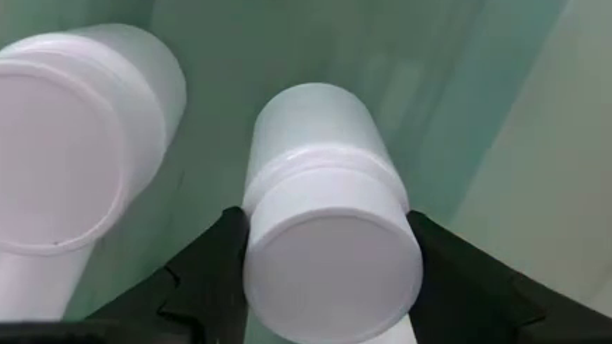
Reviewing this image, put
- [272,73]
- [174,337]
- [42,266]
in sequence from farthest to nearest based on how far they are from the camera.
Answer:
[272,73] > [42,266] > [174,337]

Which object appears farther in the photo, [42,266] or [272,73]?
[272,73]

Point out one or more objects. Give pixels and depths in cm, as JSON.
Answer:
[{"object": "bottle", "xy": [321, 217], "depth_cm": 8.5}]

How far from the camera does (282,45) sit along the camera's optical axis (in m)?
0.146

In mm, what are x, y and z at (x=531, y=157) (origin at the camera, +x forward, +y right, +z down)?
(172, 84, -6)

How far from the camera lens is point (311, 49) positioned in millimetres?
148

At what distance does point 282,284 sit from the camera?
8.9 cm

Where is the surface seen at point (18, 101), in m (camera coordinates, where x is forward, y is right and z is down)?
(0.074, -0.049, -0.012)

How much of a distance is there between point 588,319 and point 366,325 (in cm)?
4.2

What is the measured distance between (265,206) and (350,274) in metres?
0.022

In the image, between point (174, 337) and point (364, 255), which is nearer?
point (174, 337)

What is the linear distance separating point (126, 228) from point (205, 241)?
0.280 ft

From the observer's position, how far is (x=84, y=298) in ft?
0.543

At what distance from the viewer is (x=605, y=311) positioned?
20.2 centimetres

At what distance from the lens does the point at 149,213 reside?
0.521 feet

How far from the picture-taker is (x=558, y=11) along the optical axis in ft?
0.509

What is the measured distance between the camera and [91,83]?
0.078 m

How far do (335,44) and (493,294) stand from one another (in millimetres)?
102
